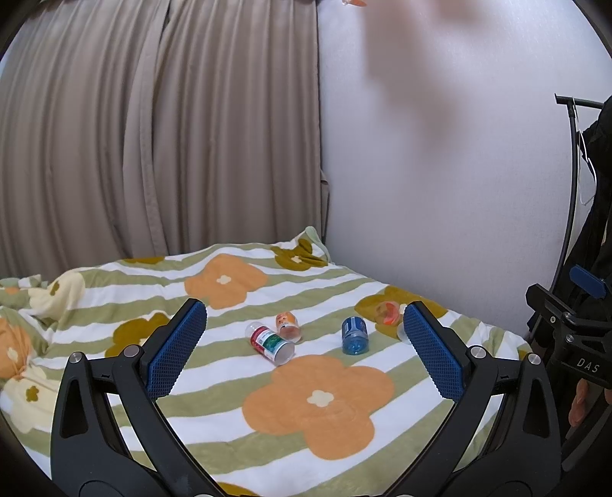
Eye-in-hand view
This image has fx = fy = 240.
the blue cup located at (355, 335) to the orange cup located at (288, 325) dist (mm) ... 156
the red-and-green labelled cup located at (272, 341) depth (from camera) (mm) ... 483
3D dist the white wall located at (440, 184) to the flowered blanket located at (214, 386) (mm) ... 903
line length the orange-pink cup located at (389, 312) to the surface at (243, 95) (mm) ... 1046
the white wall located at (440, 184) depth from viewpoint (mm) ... 728
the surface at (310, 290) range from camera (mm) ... 766
